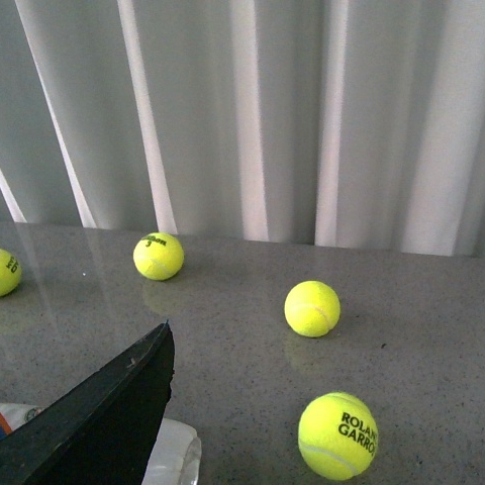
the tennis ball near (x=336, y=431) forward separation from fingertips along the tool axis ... 0.121 metres.
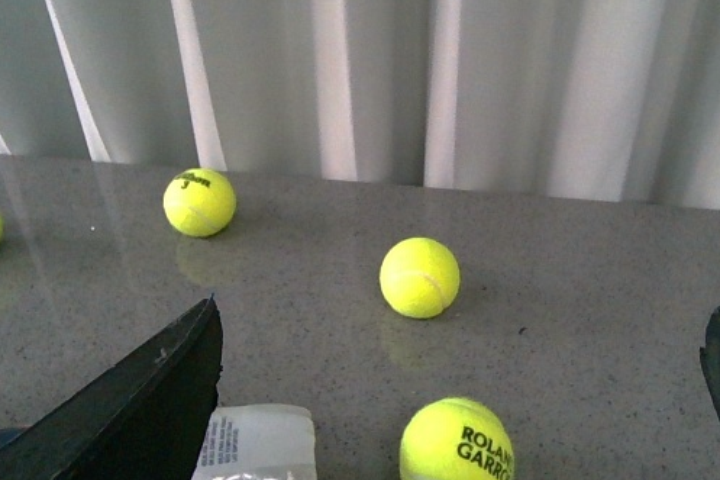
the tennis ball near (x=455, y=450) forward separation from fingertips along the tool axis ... 0.123 metres.
